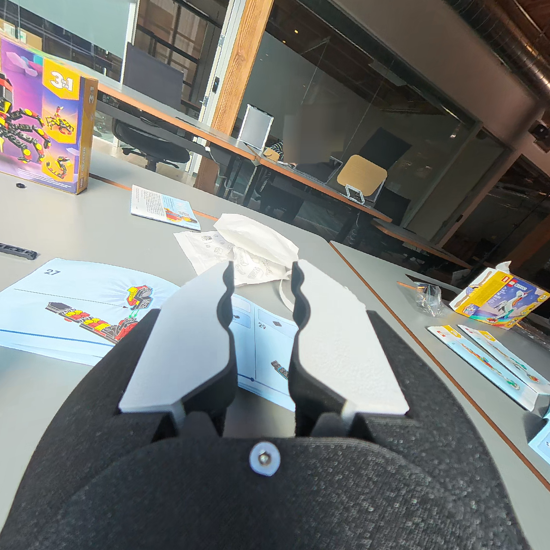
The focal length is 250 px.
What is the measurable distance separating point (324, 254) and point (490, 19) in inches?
146.32

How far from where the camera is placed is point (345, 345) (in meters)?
0.079

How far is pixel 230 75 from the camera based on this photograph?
2.083 m

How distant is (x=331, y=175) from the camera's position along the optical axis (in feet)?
6.936

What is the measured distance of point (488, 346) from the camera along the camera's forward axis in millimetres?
562

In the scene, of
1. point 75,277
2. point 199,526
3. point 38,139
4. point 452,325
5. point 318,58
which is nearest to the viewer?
point 199,526

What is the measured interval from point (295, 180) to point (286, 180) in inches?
4.06

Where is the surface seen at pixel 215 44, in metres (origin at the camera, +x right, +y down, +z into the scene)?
(-0.770, -2.983, 3.364)

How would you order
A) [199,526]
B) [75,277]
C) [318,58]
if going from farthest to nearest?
[318,58], [75,277], [199,526]

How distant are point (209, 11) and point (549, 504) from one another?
4685 mm

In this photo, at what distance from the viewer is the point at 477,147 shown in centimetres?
457.6

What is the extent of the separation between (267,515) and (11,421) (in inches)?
6.40

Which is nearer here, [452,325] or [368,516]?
[368,516]

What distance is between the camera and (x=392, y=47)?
3.383 metres

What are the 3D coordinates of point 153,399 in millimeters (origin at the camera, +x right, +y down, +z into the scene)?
(-30, 31, 61)

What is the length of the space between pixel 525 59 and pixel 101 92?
4.181 m

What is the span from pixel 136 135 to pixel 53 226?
207.3cm

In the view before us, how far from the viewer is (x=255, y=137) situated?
2.325 meters

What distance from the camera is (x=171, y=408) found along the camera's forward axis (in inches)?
2.34

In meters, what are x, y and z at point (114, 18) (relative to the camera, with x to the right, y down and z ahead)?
(-1.726, -2.759, 2.756)

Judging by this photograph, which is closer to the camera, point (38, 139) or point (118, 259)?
point (118, 259)

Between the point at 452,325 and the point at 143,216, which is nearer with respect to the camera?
the point at 143,216

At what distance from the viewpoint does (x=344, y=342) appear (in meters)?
0.080
